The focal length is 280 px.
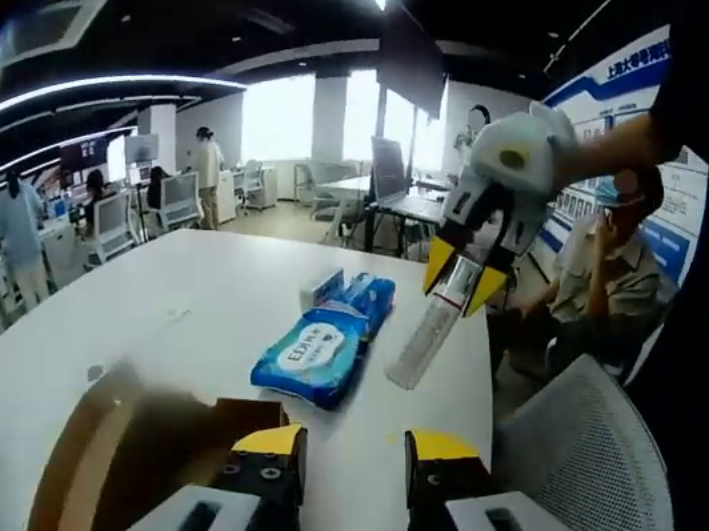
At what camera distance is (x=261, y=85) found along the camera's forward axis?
4011mm

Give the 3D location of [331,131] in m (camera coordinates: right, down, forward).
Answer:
(-0.370, -2.169, 4.126)

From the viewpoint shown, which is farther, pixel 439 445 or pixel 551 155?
pixel 551 155

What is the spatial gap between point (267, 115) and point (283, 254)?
14.729ft

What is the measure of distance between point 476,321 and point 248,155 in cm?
497.5

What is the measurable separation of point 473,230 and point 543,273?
317.4 centimetres

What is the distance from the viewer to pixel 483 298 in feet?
0.693

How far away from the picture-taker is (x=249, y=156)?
176.77 inches

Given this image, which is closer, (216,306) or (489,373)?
(489,373)

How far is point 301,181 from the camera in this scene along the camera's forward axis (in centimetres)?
435.6

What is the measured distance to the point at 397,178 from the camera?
1109 millimetres

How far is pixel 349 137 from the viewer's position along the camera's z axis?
13.467 ft

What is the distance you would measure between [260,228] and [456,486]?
3506 millimetres

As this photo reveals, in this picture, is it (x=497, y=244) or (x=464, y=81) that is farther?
(x=464, y=81)

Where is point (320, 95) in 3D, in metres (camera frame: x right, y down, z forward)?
(-0.548, -2.807, 3.954)

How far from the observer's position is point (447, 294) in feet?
0.714

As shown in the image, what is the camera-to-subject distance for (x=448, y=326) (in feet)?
0.700

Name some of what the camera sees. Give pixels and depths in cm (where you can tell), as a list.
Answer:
- packet [424, 338]: 21.3 cm
- box [117, 474]
- seated person [611, 273]
